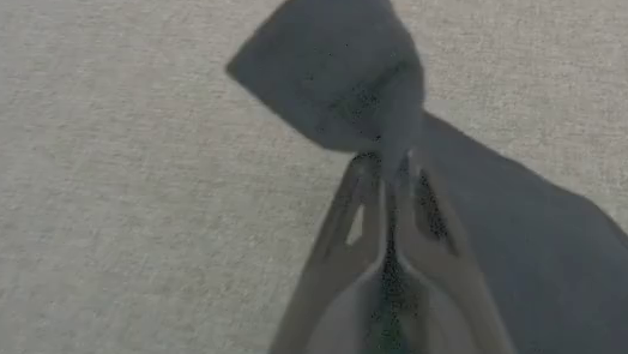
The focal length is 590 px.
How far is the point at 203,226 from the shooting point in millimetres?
226

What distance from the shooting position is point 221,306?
210 millimetres

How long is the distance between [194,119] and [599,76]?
16.7 centimetres

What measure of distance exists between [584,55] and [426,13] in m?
0.070

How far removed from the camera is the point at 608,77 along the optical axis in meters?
0.228

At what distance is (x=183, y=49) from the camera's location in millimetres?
270

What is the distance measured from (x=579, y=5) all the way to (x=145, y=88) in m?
0.195

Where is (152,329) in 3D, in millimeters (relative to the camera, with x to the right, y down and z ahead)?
(-54, 51, 211)

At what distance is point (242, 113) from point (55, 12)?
0.124m

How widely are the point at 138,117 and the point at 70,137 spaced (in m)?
0.030

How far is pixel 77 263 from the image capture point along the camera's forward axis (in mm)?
229

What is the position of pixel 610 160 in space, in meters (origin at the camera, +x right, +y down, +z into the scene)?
(0.109, -0.006, 0.210)

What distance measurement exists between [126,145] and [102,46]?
6.0 centimetres

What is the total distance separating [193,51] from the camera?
10.57 inches

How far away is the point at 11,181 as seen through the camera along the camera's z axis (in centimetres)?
25.2

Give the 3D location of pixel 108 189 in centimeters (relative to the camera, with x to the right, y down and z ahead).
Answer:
(-8.0, 0.4, 24.1)

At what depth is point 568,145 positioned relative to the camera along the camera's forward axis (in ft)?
0.707

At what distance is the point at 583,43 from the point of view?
23.8 centimetres
